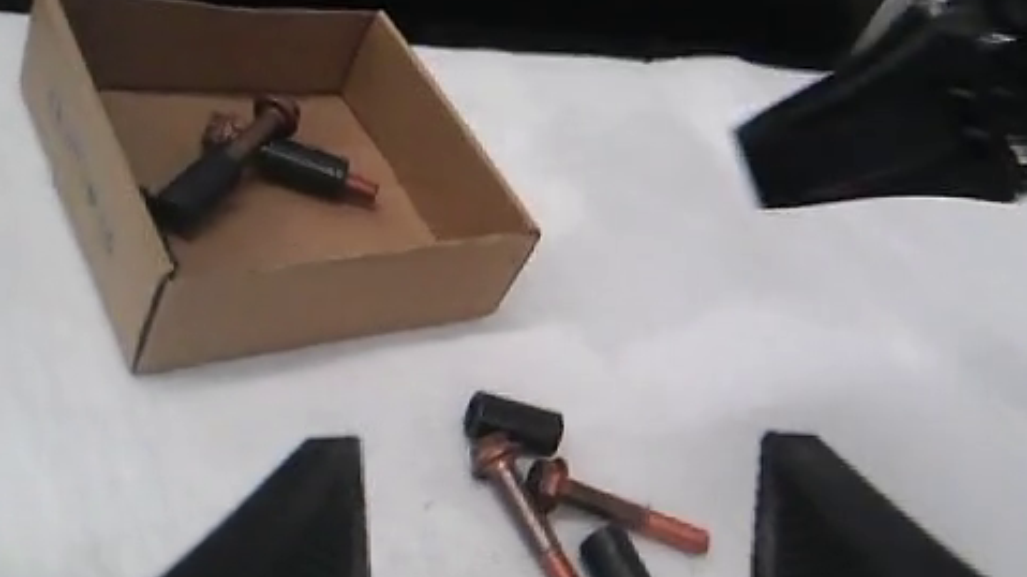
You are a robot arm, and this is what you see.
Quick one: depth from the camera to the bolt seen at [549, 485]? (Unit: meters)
Somewhere near 0.367 m.
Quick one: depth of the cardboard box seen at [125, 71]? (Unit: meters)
Somewhere near 0.430 m.
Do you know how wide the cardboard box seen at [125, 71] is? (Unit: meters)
Just about 0.154 m.
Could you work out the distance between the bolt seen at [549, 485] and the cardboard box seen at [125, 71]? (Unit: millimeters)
Somewhere around 238 mm.
